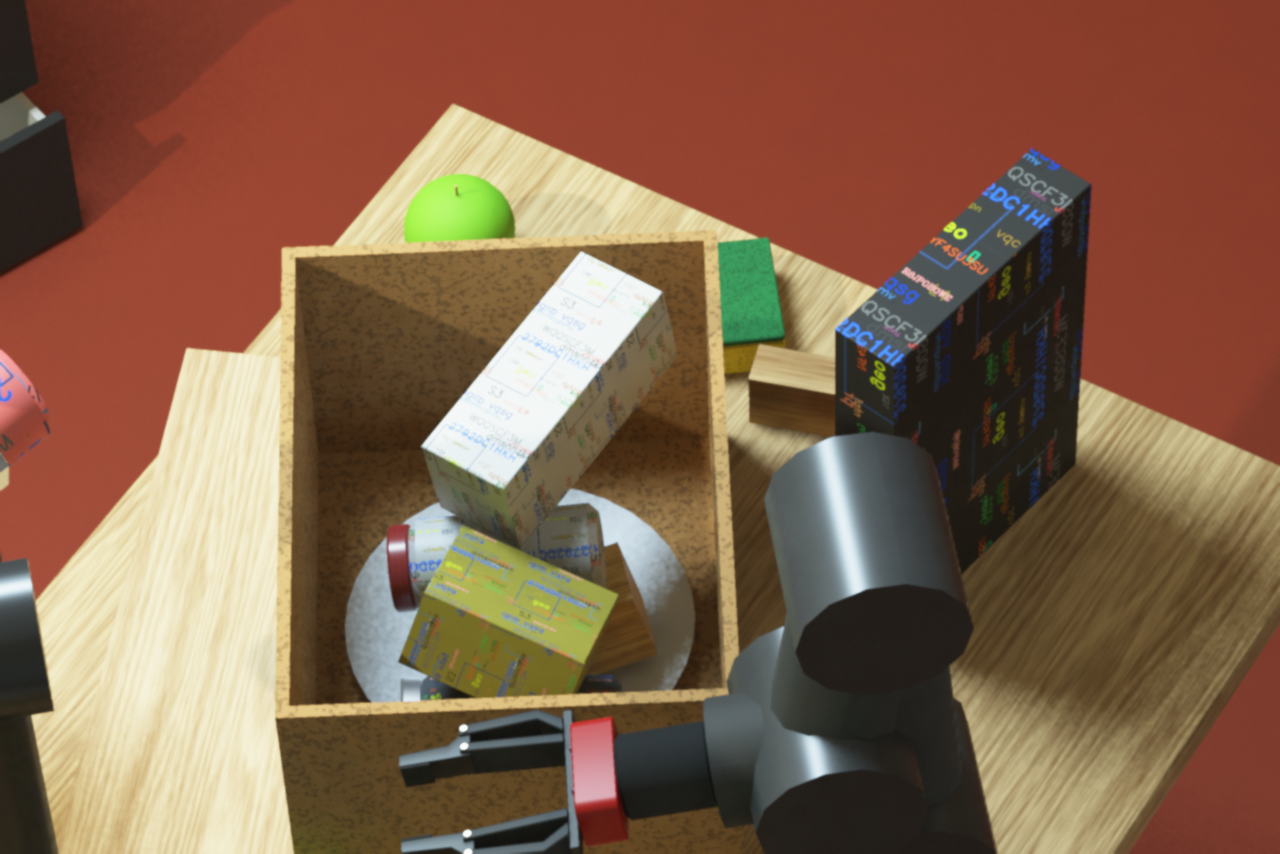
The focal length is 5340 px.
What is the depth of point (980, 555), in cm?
377.6
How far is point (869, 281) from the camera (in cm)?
488.0
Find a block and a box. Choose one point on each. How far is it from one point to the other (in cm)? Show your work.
Block: at (793, 390), depth ≈ 381.9 cm
Box: at (506, 622), depth ≈ 349.8 cm
Gap in the image plane ≈ 25.1 cm
Depth gap = 381.9 − 349.8 = 32.1 cm
Distance = √(gap in the image plane² + depth gap²) = √(25.1² + 32.1²) = 40.7 cm
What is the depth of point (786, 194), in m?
4.95
